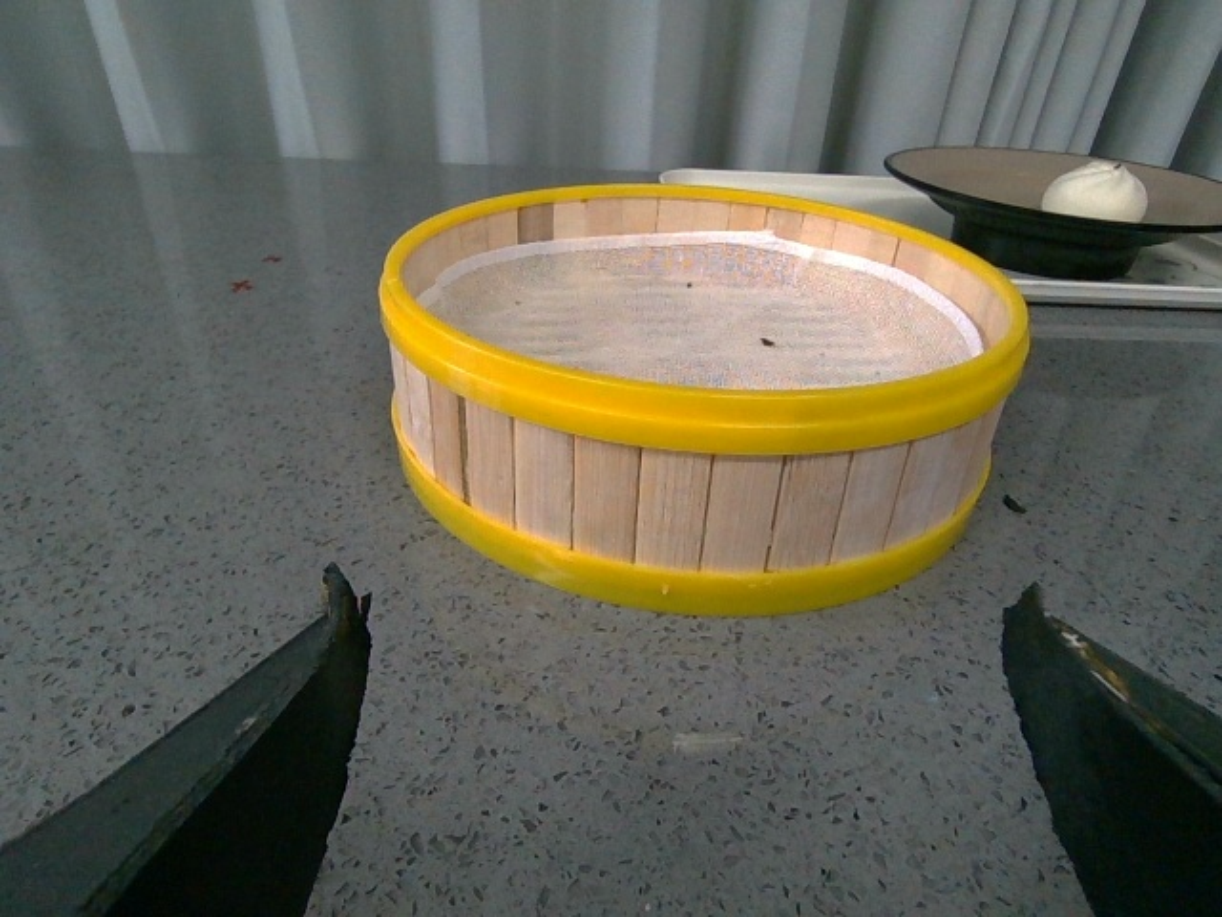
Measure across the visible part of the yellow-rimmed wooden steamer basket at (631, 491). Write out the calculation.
Physical size ≈ 17.6 cm
Opposite edges: (396, 383), (997, 417)
Size in the image = √((997 − 396)² + (417 − 383)²) = 602 px
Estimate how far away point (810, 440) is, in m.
0.181
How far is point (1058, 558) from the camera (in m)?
0.240
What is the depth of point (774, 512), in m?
0.193
